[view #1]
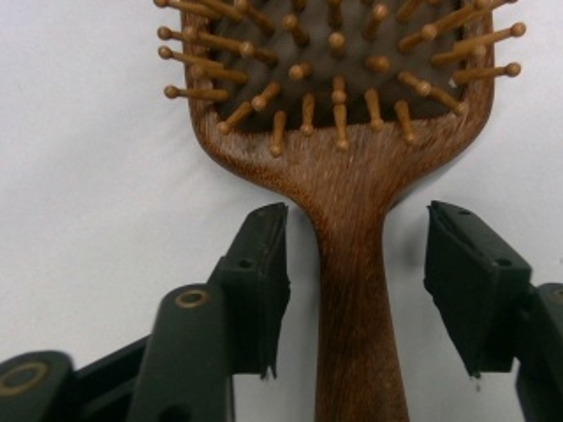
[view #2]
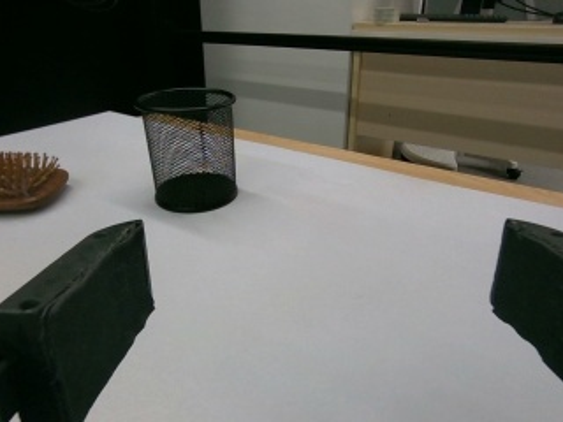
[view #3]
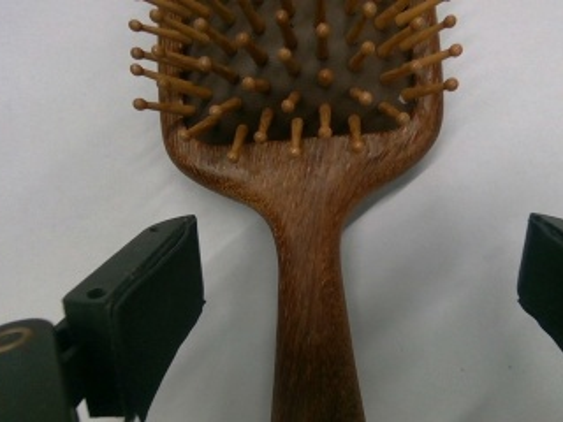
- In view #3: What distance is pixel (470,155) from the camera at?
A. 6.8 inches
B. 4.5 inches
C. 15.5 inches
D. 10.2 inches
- B. 4.5 inches
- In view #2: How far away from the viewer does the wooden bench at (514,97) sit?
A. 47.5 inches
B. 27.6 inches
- A. 47.5 inches
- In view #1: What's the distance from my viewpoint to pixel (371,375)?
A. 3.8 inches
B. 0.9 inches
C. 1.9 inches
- A. 3.8 inches
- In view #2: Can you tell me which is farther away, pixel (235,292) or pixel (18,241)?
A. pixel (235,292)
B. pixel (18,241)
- B. pixel (18,241)
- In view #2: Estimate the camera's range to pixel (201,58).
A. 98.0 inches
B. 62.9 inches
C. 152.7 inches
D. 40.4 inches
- B. 62.9 inches
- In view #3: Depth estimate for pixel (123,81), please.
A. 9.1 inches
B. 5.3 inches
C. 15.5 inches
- B. 5.3 inches
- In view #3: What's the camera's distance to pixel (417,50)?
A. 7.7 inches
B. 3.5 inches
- B. 3.5 inches
